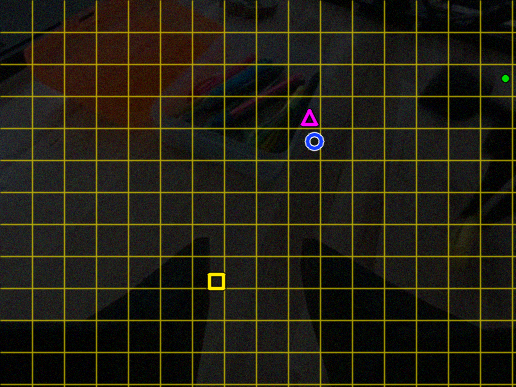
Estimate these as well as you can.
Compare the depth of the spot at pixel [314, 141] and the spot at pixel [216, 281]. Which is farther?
My answer is the spot at pixel [314, 141].
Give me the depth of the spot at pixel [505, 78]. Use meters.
It's 0.556 meters away.
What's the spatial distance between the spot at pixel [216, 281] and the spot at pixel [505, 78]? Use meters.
Roughly 0.560 meters in a straight line.
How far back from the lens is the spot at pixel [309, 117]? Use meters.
Around 0.400 meters.
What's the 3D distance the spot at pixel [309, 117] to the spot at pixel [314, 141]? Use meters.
The distance is about 0.041 meters.
